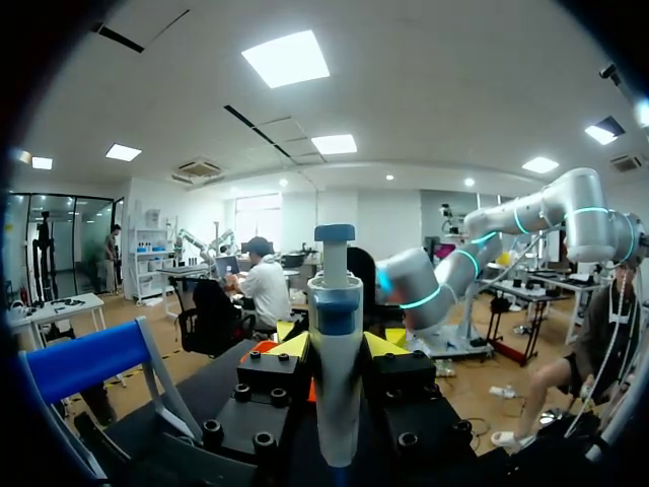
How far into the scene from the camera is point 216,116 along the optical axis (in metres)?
1.824

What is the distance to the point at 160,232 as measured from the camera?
3.560 metres

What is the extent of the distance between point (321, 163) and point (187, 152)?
7.886 feet

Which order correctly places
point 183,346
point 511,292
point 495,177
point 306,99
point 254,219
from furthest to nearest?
point 254,219
point 495,177
point 306,99
point 511,292
point 183,346

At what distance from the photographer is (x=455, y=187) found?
14.594ft

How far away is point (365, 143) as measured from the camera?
9.597 ft

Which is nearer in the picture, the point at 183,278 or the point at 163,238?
the point at 183,278

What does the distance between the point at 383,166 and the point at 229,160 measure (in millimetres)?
2808

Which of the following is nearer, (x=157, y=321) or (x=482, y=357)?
(x=482, y=357)

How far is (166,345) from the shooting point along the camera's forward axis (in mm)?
1732

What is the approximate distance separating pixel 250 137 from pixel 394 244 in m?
3.949

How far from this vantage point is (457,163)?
10.737 feet

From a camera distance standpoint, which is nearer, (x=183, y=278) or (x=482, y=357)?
(x=183, y=278)

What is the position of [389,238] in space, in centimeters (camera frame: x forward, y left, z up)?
(513.1, -134.6, 36.3)

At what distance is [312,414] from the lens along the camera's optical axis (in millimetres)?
399

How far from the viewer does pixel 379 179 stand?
442.1 centimetres

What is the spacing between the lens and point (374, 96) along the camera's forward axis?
175.6 cm

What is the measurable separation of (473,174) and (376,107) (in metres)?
2.717

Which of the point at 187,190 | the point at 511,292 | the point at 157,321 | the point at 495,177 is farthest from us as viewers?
the point at 187,190

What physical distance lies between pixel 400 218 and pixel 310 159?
2670 mm

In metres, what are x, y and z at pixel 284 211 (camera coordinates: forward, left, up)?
(5.476, 1.317, 1.110)

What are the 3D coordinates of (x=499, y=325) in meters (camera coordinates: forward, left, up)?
(2.420, -2.488, -1.078)

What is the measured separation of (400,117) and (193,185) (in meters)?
4.509
